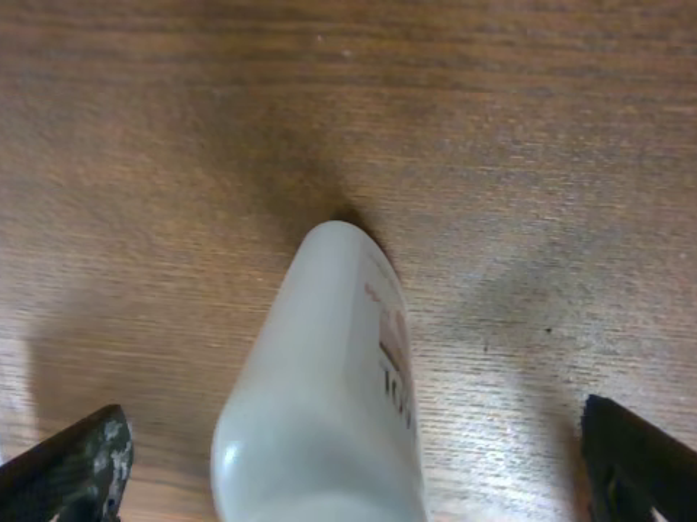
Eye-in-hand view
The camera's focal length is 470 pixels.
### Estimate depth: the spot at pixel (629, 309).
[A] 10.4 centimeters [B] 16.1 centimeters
[B]

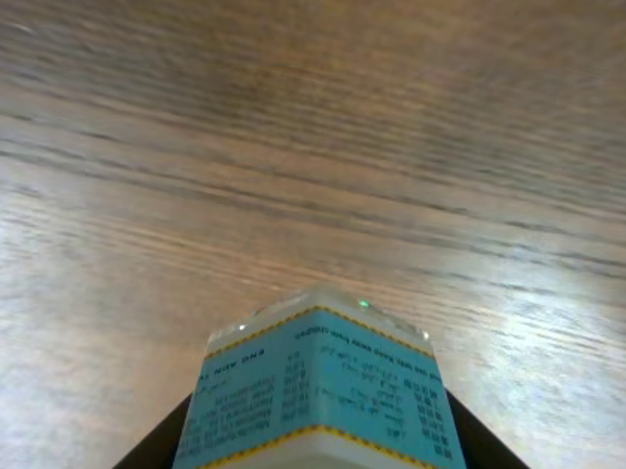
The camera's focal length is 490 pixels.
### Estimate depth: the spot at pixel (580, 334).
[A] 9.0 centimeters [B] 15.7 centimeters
[B]

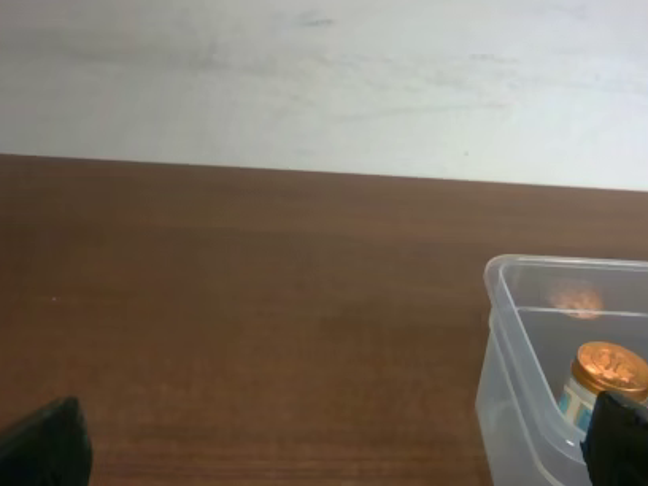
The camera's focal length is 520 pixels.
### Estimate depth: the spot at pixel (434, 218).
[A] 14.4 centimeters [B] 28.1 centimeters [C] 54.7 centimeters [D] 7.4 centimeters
[C]

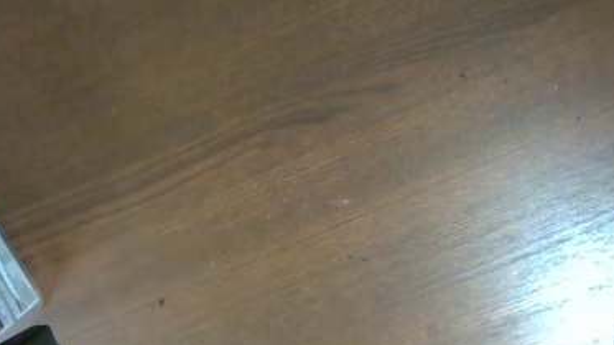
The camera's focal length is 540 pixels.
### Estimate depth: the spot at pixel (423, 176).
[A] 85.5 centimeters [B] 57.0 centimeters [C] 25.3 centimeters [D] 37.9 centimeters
[D]

